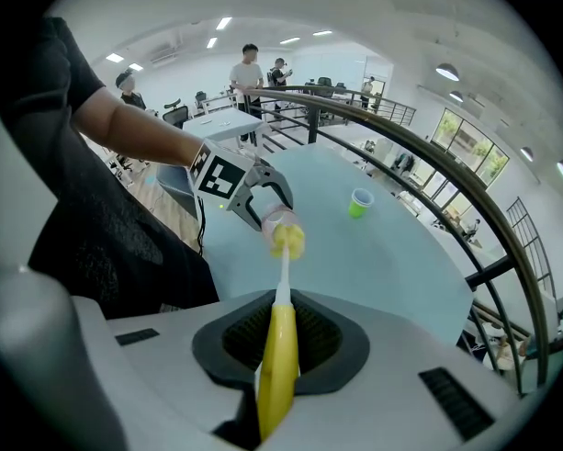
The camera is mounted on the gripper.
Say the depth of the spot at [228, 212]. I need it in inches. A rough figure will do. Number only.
19

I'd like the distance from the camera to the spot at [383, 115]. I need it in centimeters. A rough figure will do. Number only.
305

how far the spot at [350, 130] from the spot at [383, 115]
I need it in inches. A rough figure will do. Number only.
75

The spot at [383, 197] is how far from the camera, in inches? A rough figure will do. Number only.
21

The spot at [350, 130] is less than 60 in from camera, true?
Nope.

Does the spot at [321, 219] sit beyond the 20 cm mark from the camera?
Yep.

